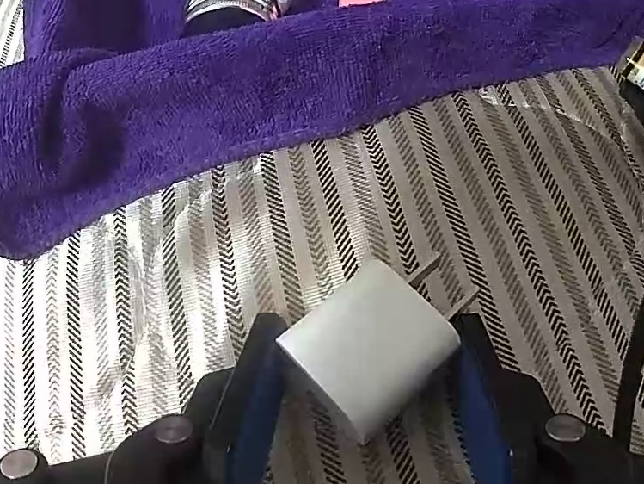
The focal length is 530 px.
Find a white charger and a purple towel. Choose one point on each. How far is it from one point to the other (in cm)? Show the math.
White charger: pixel (368, 348), depth ≈ 10.2 cm
Purple towel: pixel (526, 6), depth ≈ 14.4 cm
Difference across the image ≈ 9.7 cm
Depth difference = 14.4 - 10.2 = 4.2 cm
Straight-line distance = √(difference across the image² + depth difference²) = √(9.7² + 4.2²) = 10.6 cm
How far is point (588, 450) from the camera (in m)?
0.07
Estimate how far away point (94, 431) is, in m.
0.11
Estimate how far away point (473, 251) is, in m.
0.14
